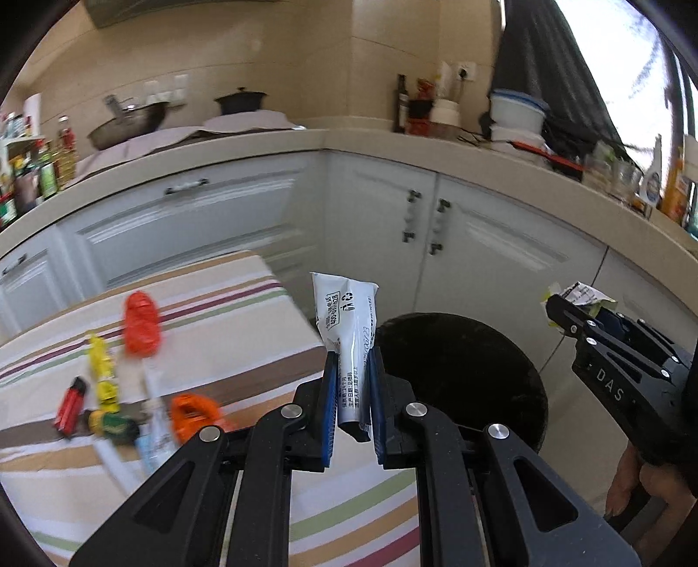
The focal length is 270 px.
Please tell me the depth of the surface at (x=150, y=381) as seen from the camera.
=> 190mm.
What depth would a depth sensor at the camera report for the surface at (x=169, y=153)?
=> 448mm.
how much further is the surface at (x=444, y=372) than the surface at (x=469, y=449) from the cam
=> 349mm.
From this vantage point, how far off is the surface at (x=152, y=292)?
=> 303mm.
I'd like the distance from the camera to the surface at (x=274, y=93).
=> 938mm.
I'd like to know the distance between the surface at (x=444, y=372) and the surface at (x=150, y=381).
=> 414mm.
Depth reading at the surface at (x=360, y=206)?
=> 689mm.
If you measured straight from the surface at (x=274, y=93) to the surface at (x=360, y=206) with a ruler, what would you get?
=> 821mm.
